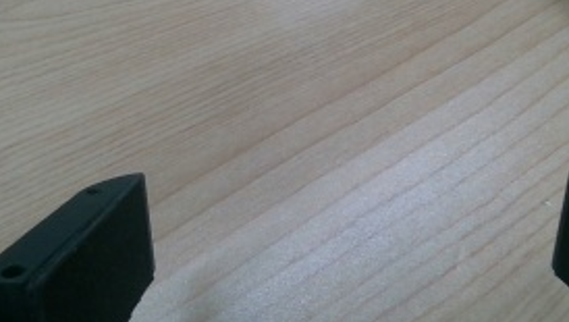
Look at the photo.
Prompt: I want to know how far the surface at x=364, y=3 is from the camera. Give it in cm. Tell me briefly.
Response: Maybe 17.5cm.

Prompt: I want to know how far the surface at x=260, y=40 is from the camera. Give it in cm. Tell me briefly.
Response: Maybe 16.7cm.

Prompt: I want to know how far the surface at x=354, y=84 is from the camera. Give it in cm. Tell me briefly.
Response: Maybe 15.7cm.

